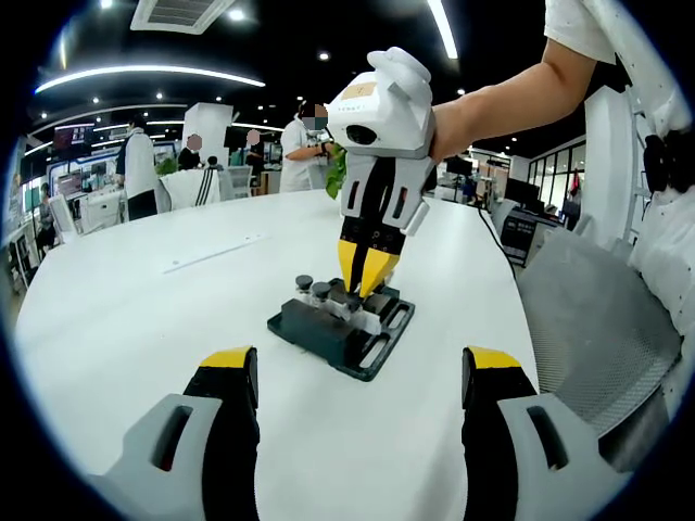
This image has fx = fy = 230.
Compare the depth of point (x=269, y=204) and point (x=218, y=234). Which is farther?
point (x=269, y=204)
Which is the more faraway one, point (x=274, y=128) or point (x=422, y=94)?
point (x=274, y=128)
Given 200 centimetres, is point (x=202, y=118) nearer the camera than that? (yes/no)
no
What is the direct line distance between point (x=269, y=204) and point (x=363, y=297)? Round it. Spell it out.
ninety-four centimetres
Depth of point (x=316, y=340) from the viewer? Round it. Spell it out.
twenty-two centimetres
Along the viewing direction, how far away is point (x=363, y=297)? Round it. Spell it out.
twenty-one centimetres
